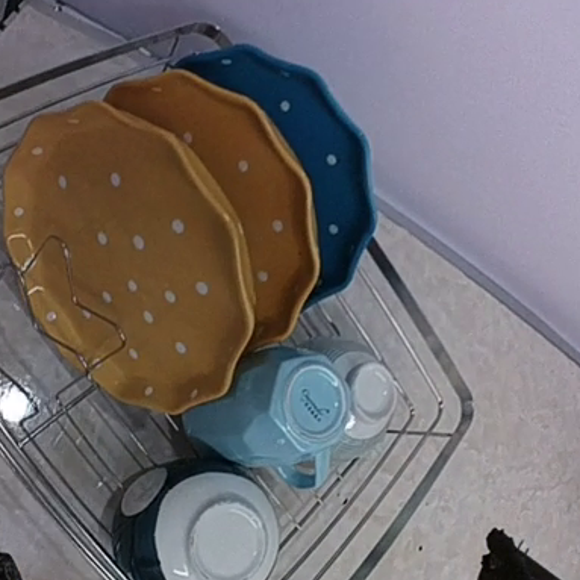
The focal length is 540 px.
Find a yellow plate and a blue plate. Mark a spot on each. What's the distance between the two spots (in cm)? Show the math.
Yellow plate: pixel (123, 233), depth ≈ 29.3 cm
Blue plate: pixel (294, 97), depth ≈ 31.4 cm
Difference across the image ≈ 13.4 cm
Depth difference = 31.4 − 29.3 = 2.1 cm
Distance = √(difference across the image² + depth difference²) = √(13.4² + 2.1²) = 13.6 cm
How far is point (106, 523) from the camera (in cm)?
36.6
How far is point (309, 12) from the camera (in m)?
0.416
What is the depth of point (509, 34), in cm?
36.8
